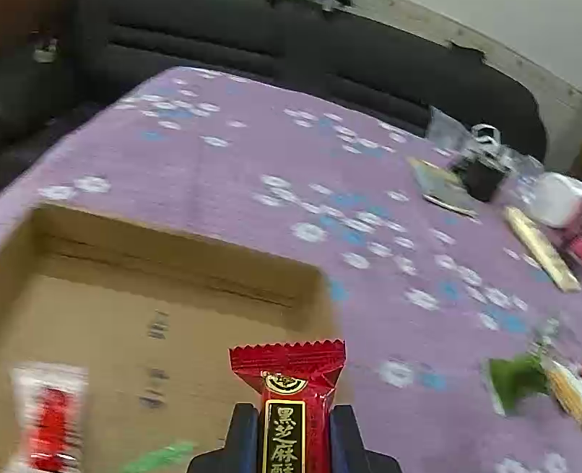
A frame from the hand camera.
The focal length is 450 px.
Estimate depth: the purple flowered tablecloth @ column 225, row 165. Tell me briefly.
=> It's 440 mm away.
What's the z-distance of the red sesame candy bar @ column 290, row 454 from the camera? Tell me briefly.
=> The red sesame candy bar @ column 290, row 454 sits about 100 mm away.
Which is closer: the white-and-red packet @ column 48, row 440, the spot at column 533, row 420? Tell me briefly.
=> The white-and-red packet @ column 48, row 440 is the nearer one.
